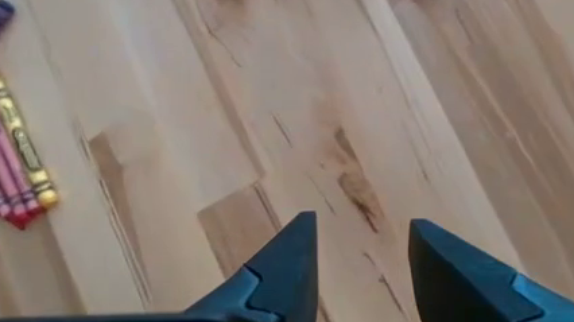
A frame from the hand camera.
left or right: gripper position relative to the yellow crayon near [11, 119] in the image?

right

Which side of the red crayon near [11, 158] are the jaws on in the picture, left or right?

right

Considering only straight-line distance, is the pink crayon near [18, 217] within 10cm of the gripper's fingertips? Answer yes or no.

no

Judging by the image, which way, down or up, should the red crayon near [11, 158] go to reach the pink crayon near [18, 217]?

down

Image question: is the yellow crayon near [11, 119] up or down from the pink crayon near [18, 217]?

up

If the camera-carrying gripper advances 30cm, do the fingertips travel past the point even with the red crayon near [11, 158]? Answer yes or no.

yes

